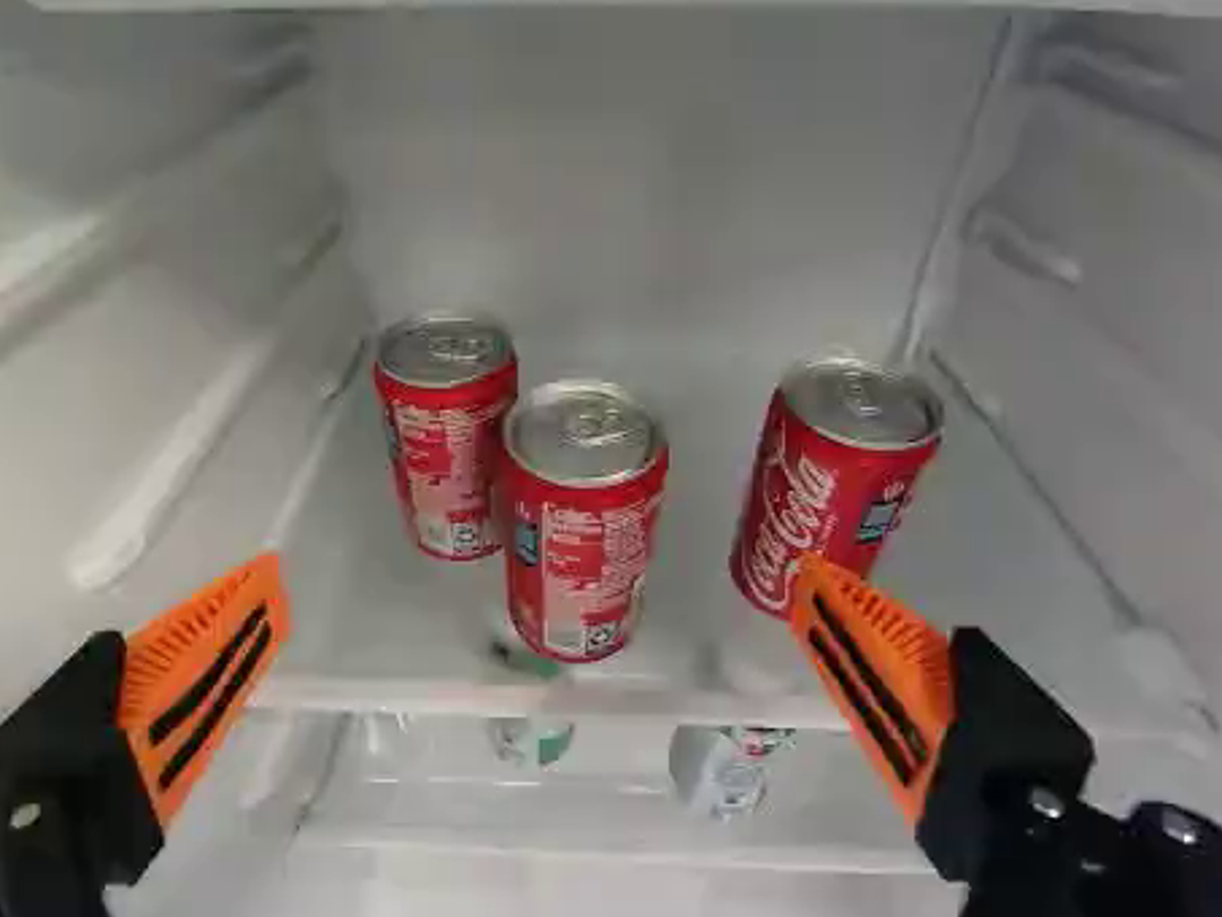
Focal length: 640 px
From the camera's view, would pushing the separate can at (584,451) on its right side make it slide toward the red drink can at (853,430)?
No
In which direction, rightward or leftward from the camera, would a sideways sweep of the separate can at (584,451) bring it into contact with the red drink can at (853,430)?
Rightward
